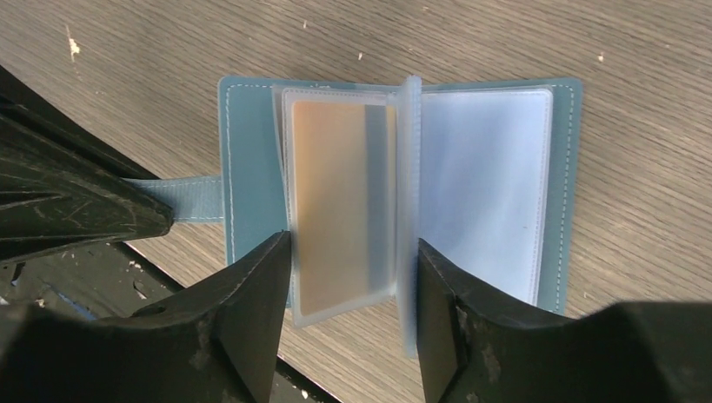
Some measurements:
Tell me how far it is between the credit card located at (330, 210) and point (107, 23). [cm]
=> About 20.2 cm.
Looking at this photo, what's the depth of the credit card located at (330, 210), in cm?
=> About 15.1 cm from the camera.
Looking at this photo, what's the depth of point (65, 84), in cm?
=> Depth: 24.9 cm.
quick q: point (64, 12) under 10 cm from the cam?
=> no
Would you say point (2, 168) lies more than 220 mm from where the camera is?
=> no
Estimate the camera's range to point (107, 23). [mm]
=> Its depth is about 231 mm.
